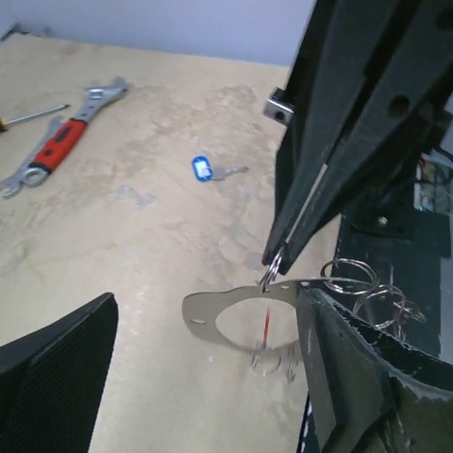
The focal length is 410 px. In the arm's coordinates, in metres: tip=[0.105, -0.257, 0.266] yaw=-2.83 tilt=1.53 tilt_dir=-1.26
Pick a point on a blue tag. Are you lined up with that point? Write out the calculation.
Blue tag: at (202, 169)
Spot straight below the gripper: (241, 448)
Error right in the image ≈ -0.047 m
Error up in the image ≈ 0.340 m
Image right, in the arm's axes = (cos(yaw), sin(yaw)) = (cos(-2.83), sin(-2.83)) = (-0.952, -0.307)
Image up, in the arm's axes = (-sin(yaw), cos(yaw)) = (0.307, -0.952)
Move = error right × image right + error up × image up = -0.047 × (-0.952, -0.307) + 0.340 × (0.307, -0.952) = (0.149, -0.309) m
New position = tip + move = (0.105, -0.257) + (0.149, -0.309) = (0.254, -0.566) m
Distance to move = √(0.149² + (-0.309)²) = 0.343 m
Lined up (within 0.02 m)? 0.343 ≥ 0.02, so no
